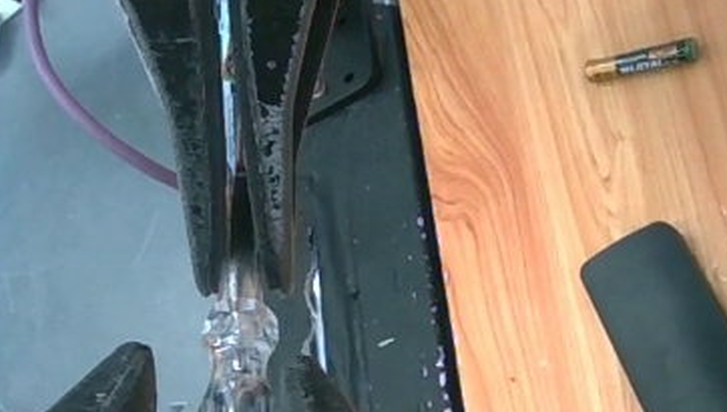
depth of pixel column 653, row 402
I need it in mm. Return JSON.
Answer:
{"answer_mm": 309}
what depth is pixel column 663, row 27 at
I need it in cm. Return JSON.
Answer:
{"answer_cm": 37.6}
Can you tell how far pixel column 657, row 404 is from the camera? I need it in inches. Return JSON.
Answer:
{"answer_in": 12.1}
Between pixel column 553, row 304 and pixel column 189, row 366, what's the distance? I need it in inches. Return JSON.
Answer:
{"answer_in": 8.5}
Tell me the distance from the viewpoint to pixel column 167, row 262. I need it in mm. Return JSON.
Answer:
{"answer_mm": 524}
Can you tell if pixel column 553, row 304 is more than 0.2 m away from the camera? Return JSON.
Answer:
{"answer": true}
